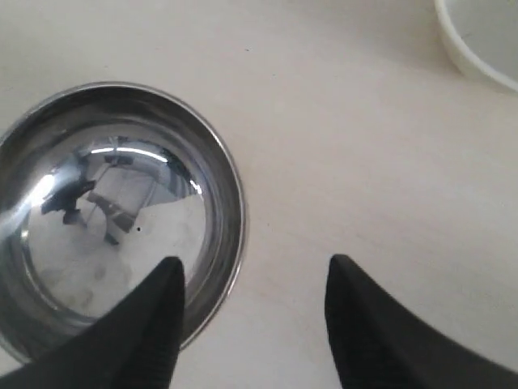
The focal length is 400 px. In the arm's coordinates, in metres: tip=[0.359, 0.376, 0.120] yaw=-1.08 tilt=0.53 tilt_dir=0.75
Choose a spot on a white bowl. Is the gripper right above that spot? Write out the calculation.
White bowl: pixel (481, 40)
Where the gripper would land: (281, 263)
Offset right in the image ≈ 0.118 m
Offset up in the image ≈ 0.134 m
Image right, in the arm's axes = (cos(yaw), sin(yaw)) = (cos(-1.08), sin(-1.08)) = (0.471, -0.882)
Image up, in the arm's axes = (-sin(yaw), cos(yaw)) = (0.882, 0.471)
Move = offset right × image right + offset up × image up = 0.118 × (0.471, -0.882) + 0.134 × (0.882, 0.471) = (0.174, -0.041) m
Target = tip + move = (0.359, 0.376) + (0.174, -0.041) = (0.533, 0.335) m
Distance to move = √(0.174² + (-0.041)²) = 0.179 m
Lined up (within 0.02 m)? 0.179 ≥ 0.02, so no
